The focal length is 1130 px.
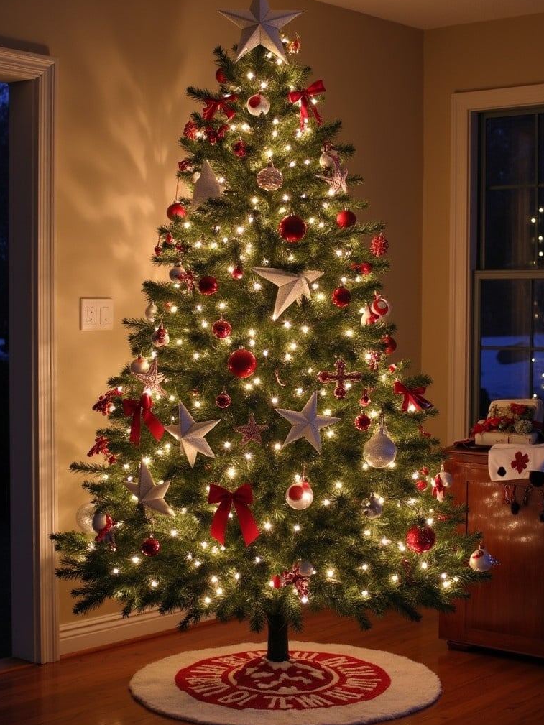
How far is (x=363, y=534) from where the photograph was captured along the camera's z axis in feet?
12.0

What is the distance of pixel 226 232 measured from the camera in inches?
147

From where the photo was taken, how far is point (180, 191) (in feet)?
15.4

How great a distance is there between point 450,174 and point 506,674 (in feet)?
8.92

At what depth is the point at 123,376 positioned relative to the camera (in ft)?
12.7

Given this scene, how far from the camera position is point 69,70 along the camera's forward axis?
13.9 feet

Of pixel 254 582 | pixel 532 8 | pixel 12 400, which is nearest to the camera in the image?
pixel 254 582

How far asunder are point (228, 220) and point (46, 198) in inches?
33.4

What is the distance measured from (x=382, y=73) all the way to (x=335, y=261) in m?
2.24

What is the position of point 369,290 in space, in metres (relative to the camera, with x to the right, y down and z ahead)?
(0.32, -0.24, 3.72)

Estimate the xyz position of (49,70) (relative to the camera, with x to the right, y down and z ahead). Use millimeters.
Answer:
(-817, -1070, 4142)

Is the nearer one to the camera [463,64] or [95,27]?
[95,27]

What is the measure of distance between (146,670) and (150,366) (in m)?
1.15

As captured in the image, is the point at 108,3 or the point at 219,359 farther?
the point at 108,3

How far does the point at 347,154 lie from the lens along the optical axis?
3961 millimetres

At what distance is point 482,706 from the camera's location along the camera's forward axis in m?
3.69

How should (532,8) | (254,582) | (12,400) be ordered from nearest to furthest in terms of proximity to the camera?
(254,582) → (12,400) → (532,8)

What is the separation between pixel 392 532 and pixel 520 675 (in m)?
0.80

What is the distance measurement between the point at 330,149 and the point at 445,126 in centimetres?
221

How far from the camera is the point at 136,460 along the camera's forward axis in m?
3.76

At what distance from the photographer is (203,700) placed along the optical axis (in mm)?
3685

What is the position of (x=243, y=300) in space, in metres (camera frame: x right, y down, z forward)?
(-0.09, -0.20, 3.63)

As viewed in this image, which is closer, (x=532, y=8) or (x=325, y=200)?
(x=325, y=200)
